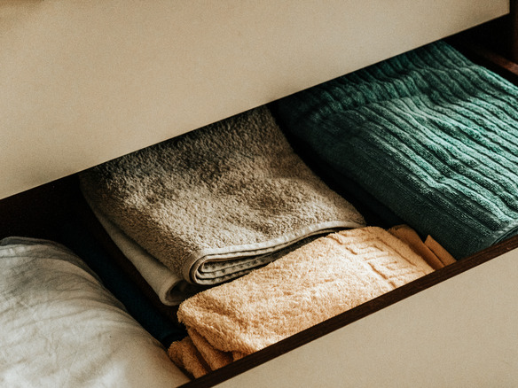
Operator: Can you tell how far the gray terry towel seen at 218,199 is from the camera (centimetres)? Format: JSON
Robot: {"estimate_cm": 117.8}
